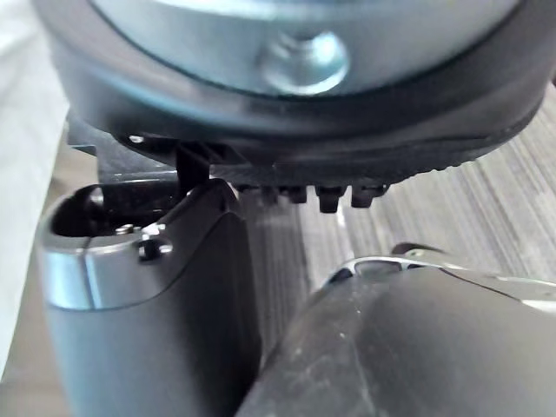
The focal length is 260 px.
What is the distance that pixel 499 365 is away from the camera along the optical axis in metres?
0.078

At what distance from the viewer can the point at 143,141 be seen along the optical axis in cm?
6.0

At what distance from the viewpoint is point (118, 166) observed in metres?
0.062

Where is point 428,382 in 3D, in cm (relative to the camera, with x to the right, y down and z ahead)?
(3.9, 4.6, 7.1)

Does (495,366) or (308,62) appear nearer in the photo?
(308,62)

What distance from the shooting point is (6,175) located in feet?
0.752

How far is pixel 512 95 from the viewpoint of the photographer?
5.3 cm

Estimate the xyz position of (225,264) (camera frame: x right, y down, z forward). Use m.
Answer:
(-0.014, 0.013, 0.064)

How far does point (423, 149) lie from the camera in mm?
60

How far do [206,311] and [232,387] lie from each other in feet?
0.072

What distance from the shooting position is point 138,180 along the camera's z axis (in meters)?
0.062

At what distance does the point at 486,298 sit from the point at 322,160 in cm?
11.0

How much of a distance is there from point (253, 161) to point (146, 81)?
28mm

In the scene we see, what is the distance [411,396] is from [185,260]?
66 mm

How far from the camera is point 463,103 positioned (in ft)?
0.171

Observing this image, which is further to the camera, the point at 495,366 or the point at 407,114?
the point at 495,366

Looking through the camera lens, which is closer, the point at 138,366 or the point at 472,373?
the point at 138,366

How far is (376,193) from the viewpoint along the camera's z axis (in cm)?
10.1

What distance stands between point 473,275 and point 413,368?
0.234 m

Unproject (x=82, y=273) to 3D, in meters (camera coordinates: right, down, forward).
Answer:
(-0.035, 0.011, 0.046)
